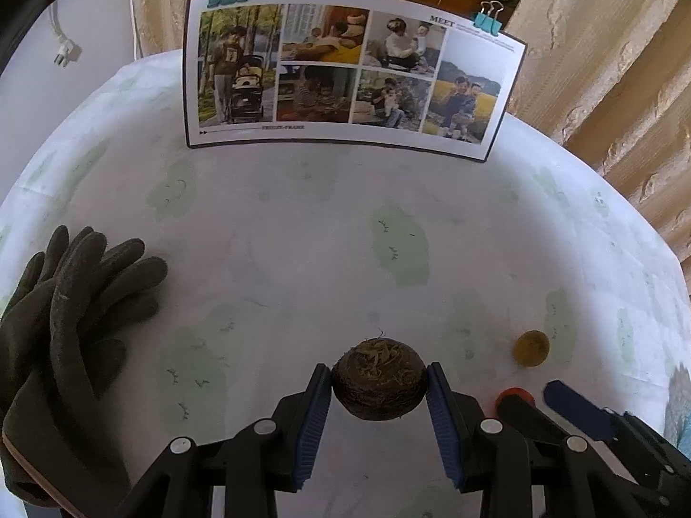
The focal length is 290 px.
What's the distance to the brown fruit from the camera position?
Around 0.109 meters
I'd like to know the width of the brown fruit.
Around 0.037 meters
